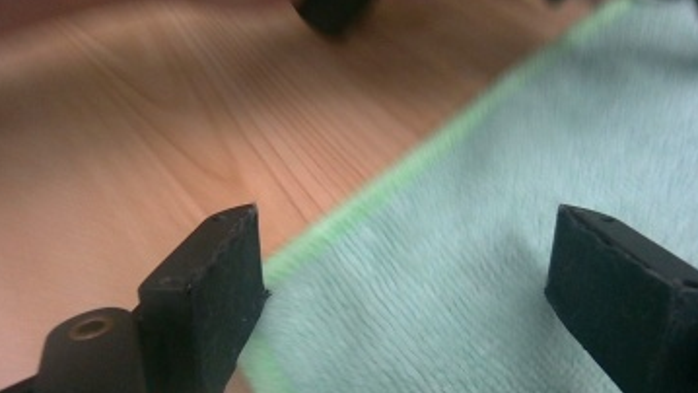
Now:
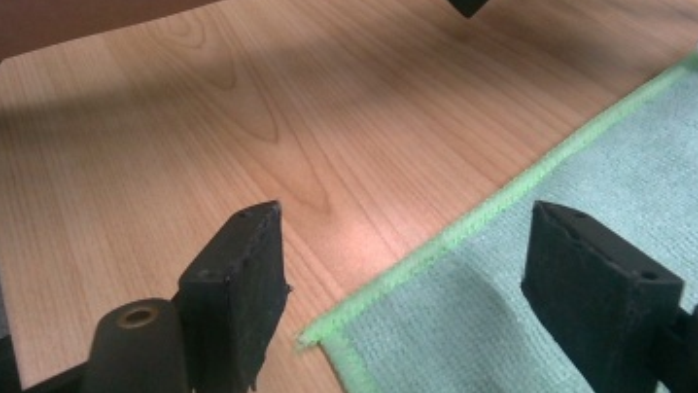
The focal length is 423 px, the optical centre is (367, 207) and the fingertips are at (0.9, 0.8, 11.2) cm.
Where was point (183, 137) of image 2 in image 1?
[85, 122]
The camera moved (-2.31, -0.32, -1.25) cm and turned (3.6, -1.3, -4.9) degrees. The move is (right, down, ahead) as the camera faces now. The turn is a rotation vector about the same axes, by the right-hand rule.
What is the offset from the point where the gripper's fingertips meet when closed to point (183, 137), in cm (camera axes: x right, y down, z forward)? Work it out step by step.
Same point in image 1: (85, 122)
Lens distortion: small
Corrected for the turn = (85, 122) rotated by (-3.6, 1.3, 4.9) degrees = (109, 128)
Shift in x = 109 - 183 = -74 px
Pixels from centre = 109 - 367 = -258 px
Depth = (focal length * move right - pixels from centre * move ahead) / shift = (423 * (-2.31) - (-258) * (-1.25)) / (-74) = (-977.13 - 322.5) / (-74) = -1299.63 / (-74) = 17.6 cm
Right of the camera = (x - centre x) * depth / focal length = (183 - 367) * 17.6 / 423 = -7.7 cm
Down from the camera = (y - centre y) * depth / focal length = (137 - 207) * 17.6 / 423 = -2.9 cm
Offset = (right, down, depth) - fingertips = (-7.7, -2.9, 17.6) - (0.9, 0.8, 11.2) = (-8.6, -3.7, 6.4) cm
Would the fingertips close on that exact spot? no
